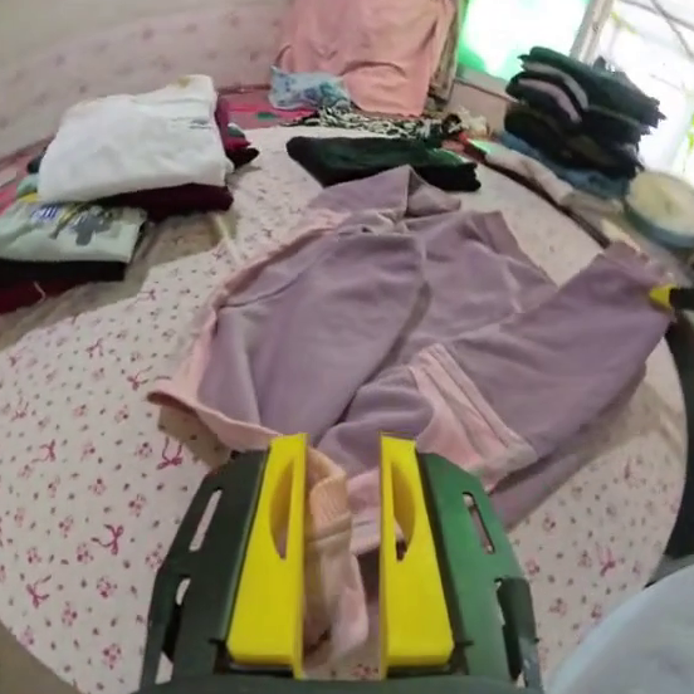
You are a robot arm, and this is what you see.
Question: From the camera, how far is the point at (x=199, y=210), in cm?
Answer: 58.4 cm

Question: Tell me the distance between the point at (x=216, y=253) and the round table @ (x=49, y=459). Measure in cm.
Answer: 35.2 cm

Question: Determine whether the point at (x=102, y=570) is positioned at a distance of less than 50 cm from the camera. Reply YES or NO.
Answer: YES

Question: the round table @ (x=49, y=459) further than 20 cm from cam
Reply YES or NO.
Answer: YES

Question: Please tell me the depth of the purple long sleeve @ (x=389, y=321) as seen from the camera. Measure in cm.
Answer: 38.2 cm

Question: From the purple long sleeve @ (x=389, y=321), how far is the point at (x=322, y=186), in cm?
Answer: 42.8 cm

